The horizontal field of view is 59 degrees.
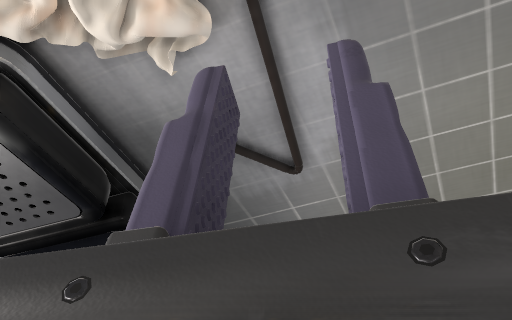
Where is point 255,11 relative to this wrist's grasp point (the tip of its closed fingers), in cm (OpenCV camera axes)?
(-0.8, -4.4, 6.5)

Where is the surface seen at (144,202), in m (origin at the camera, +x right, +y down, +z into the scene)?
(-0.025, 0.009, 0.100)

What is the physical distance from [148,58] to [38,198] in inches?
4.22

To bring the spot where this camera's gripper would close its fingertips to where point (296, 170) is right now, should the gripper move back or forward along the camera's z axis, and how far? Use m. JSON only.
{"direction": "forward", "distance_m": 0.156}

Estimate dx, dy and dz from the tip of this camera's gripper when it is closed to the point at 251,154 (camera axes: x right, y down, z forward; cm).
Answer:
(-1.1, 2.3, 14.4)

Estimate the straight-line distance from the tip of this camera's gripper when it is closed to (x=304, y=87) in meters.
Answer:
0.11

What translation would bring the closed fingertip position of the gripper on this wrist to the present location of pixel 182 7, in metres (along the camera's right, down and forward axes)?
(-0.040, -0.041, 0.048)

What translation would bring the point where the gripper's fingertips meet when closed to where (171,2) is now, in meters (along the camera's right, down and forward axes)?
(-0.045, -0.042, 0.046)

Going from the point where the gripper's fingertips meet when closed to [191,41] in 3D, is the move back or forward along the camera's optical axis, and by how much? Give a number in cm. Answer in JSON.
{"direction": "forward", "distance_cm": 6.4}

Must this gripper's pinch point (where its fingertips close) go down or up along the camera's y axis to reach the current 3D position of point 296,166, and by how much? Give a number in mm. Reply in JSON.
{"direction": "down", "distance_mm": 31}

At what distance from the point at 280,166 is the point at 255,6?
0.12m

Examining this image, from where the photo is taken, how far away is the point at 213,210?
110 millimetres

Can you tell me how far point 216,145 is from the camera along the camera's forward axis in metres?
0.12

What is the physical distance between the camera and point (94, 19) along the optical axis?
0.20 m

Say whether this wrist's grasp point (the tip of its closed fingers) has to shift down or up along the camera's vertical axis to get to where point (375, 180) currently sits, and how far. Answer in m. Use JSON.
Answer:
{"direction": "down", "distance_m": 0.030}

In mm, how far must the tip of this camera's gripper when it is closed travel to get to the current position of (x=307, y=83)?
110

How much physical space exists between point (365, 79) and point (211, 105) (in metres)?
0.04

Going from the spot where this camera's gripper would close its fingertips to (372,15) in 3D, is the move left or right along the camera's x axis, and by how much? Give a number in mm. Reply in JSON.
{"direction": "right", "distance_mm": 49}

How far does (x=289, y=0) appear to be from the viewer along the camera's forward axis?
0.22 m

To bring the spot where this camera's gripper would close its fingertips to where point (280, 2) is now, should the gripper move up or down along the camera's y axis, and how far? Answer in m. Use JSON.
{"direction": "up", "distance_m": 0.050}
